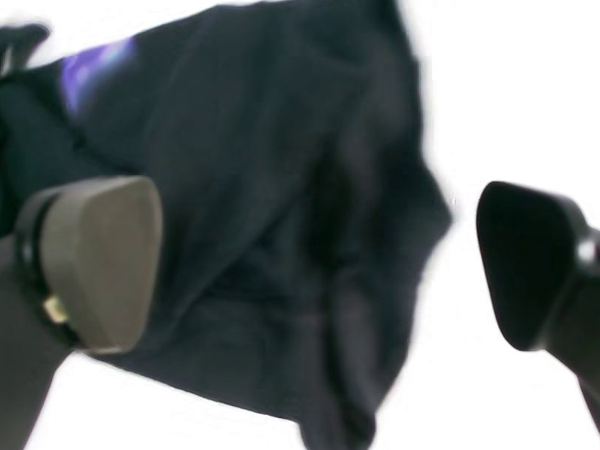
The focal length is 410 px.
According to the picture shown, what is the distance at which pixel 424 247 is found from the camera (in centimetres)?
17.9

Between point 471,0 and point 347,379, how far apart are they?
0.582ft

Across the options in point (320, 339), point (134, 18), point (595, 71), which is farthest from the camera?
point (134, 18)

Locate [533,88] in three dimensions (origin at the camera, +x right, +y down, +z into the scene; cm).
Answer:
(9.2, -5.4, 15.7)

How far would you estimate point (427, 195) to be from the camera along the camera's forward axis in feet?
0.59

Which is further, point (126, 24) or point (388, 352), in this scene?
point (126, 24)

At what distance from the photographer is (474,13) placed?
0.17 meters

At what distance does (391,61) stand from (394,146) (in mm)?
38

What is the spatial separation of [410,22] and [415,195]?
7.8 cm

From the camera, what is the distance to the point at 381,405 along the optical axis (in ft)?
0.62

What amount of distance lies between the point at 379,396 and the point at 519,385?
0.06 m

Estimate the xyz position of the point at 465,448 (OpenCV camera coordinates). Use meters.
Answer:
(0.071, 0.095, 0.169)

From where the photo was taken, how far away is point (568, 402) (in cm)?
14.9

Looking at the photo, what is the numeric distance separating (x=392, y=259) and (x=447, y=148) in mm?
55

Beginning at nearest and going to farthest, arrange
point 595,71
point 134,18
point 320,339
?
point 595,71
point 320,339
point 134,18

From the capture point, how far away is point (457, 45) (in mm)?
172

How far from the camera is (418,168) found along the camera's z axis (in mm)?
181

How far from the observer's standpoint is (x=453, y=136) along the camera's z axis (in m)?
0.17

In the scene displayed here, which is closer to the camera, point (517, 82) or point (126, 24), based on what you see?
point (517, 82)

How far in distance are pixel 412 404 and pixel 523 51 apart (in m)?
0.16

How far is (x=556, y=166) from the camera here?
0.501 feet

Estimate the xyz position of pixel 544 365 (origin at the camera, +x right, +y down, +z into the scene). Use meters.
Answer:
(0.095, 0.055, 0.154)
